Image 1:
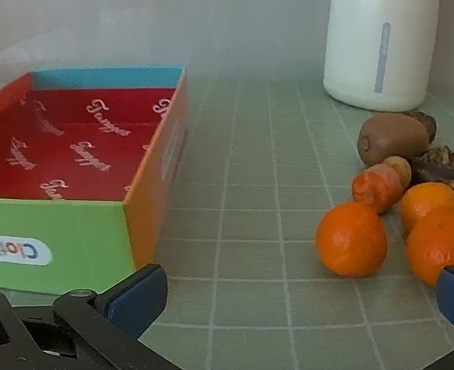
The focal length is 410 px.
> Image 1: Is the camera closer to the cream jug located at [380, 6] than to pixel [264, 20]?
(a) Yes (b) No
(a)
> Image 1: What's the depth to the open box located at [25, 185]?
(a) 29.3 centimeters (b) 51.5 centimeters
(a)
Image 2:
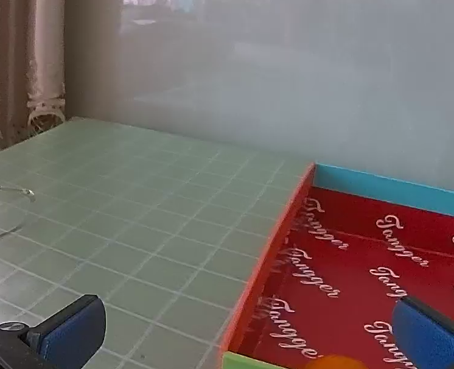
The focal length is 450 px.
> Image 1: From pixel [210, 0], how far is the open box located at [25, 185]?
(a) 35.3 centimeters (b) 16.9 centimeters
(a)
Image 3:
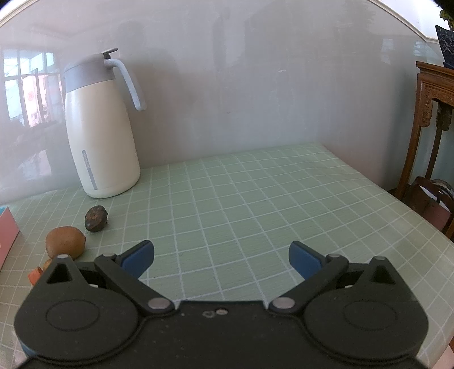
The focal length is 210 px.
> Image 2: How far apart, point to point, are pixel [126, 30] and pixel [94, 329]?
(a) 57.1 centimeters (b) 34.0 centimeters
(a)
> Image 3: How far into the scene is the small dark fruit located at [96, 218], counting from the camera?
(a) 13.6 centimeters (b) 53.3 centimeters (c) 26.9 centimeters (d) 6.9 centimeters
(c)
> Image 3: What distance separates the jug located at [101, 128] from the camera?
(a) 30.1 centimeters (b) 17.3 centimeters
(a)
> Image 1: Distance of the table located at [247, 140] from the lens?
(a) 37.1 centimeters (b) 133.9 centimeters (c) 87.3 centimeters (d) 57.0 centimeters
(a)
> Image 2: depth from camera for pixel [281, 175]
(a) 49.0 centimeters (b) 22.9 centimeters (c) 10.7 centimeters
(a)
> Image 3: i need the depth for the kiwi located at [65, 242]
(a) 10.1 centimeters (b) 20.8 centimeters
(b)
